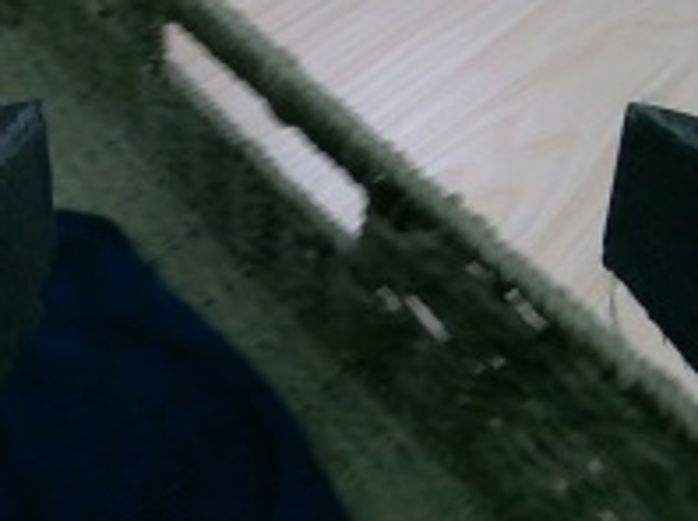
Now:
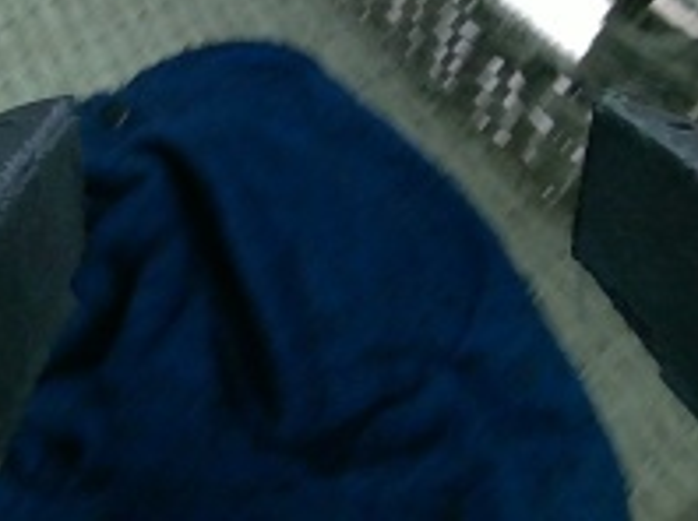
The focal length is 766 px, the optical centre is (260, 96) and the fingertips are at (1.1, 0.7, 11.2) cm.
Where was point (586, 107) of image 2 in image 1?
[370, 288]
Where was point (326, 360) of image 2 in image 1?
out of view
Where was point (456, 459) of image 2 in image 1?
out of view
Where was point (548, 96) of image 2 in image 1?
[335, 275]
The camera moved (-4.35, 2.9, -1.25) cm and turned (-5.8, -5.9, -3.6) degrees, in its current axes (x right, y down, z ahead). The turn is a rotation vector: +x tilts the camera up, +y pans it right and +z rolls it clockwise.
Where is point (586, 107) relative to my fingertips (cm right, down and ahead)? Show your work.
Match in image 1: (370, 288)
Lens distortion: small
With the camera's turn undone = (370, 288) rotated by (5.8, 5.9, 3.6) degrees = (439, 219)
Shift in x = 439 − 586 = -147 px
Pixels from centre = 439 − 260 = 179 px
Depth = (focal length × move right − pixels from centre × move ahead) / shift = (766 × (-4.35) − 179 × (-1.25)) / (-147) = (-3332.1 − (-223.75)) / (-147) = -3108.35 / (-147) = 21.1 cm
Right of the camera = (x − centre x) × depth / focal length = (586 − 260) × 21.1 / 766 = 9.0 cm
Down from the camera = (y − centre y) × depth / focal length = (107 − 96) × 21.1 / 766 = 0.3 cm
Offset = (right, down, depth) − fingertips = (9.0, 0.3, 21.1) − (1.1, 0.7, 11.2) = (7.9, -0.4, 9.9) cm
Is that point where the fingertips would close? no
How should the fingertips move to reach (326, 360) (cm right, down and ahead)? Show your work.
Match in image 1: out of view, so can't triangulate
Depth by eye ≈ 18.1 cm
Right of the camera = (x − centre x) × depth / focal length = (326 − 260) × 18.1 / 766 = 1.6 cm
Down from the camera = (y − centre y) × depth / focal length = (360 − 96) × 18.1 / 766 = 6.2 cm
Offset = (right, down, depth) − fingertips = (1.6, 6.2, 18.1) − (1.1, 0.7, 11.2) = (0.5, 5.5, 6.9) cm
Is that point where the fingertips would close? no
